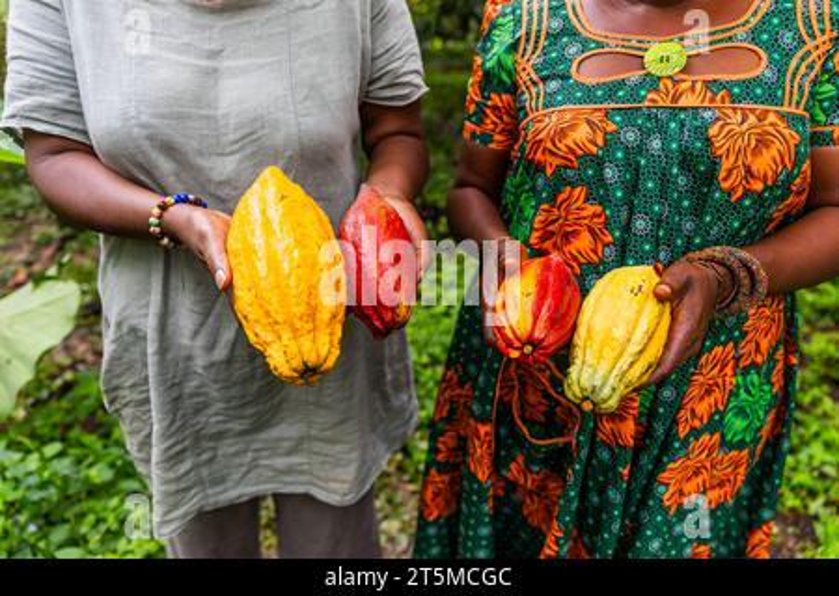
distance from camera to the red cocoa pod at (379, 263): 116 cm
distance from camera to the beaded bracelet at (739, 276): 115 cm
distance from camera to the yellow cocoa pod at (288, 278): 113 cm
